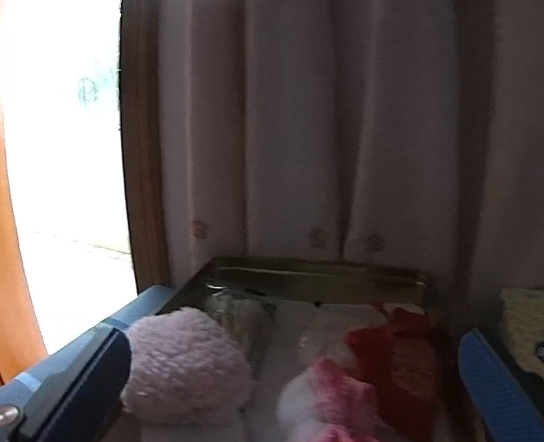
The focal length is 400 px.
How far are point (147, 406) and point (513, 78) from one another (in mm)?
294

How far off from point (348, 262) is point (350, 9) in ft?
0.668

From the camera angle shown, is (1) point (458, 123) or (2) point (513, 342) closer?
(2) point (513, 342)

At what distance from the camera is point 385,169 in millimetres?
279

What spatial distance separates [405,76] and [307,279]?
184 millimetres

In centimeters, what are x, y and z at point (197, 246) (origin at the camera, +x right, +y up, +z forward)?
(-6.7, -2.3, 35.2)

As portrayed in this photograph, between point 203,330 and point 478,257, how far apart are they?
215mm

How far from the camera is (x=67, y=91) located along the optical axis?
1.191m

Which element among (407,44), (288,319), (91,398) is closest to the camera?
(91,398)

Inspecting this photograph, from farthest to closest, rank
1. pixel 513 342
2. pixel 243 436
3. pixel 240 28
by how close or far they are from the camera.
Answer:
pixel 240 28 → pixel 513 342 → pixel 243 436

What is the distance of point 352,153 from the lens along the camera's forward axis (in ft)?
0.973

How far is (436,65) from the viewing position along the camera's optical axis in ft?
0.783

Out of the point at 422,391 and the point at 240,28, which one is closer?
the point at 422,391

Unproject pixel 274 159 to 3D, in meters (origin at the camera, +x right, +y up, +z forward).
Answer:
(0.002, 0.047, 0.303)

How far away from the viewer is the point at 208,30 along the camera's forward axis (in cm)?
27.1

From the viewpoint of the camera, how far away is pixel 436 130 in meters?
0.257

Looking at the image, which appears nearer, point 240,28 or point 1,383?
point 240,28

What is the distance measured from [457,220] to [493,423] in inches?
9.06

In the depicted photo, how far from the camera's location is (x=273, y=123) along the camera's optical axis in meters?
0.291

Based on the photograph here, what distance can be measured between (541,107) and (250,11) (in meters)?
0.217

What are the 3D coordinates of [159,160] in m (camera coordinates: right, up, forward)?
(-0.119, 0.063, 0.406)

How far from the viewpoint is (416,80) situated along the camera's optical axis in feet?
0.801

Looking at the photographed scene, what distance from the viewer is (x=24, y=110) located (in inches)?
46.39
